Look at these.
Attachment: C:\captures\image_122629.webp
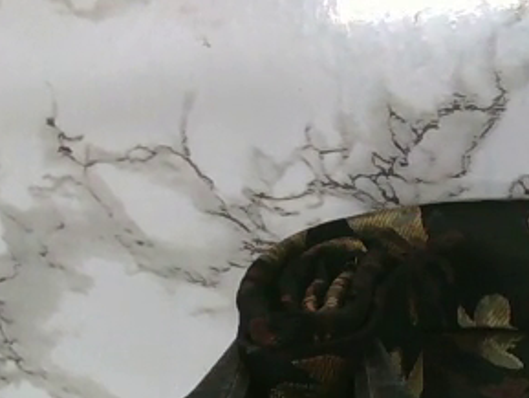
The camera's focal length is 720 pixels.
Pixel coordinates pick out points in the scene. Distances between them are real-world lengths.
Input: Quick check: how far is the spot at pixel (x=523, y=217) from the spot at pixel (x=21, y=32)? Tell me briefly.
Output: Roughly 17.0 cm.
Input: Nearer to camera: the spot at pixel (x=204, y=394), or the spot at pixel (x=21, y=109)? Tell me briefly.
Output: The spot at pixel (x=204, y=394), it seems.
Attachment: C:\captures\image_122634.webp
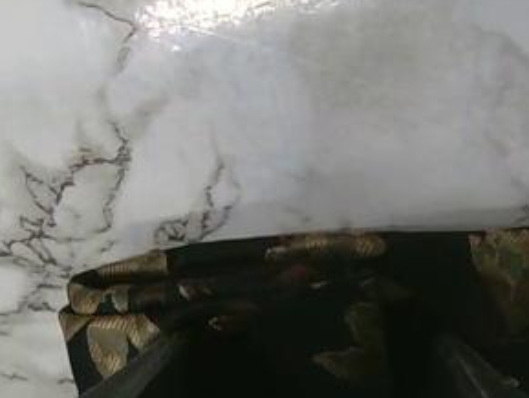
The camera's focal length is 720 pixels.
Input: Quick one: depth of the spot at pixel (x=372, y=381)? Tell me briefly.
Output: Roughly 13.8 cm.
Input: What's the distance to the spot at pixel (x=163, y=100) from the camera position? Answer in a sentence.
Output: Its depth is about 16.9 cm.
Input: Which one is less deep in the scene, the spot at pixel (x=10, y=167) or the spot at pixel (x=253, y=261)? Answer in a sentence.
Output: It looks like the spot at pixel (x=253, y=261) is nearer.
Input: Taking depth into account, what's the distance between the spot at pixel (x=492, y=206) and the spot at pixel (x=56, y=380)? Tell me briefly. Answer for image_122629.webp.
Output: About 18.1 cm apart.
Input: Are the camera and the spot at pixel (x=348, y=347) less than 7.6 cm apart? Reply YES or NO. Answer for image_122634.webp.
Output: NO.
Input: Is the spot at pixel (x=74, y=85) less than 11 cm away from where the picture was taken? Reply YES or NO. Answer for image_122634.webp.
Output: NO.
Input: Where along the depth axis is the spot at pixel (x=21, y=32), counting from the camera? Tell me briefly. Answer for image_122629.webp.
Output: Depth: 24.4 cm.
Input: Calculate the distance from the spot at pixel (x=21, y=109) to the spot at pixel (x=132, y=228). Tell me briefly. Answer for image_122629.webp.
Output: roughly 5.6 cm
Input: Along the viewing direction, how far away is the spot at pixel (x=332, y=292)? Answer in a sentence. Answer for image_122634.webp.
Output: It's 13.9 cm away.
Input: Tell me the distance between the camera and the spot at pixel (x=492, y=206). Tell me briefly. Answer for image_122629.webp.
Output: 17.0 cm, roughly.
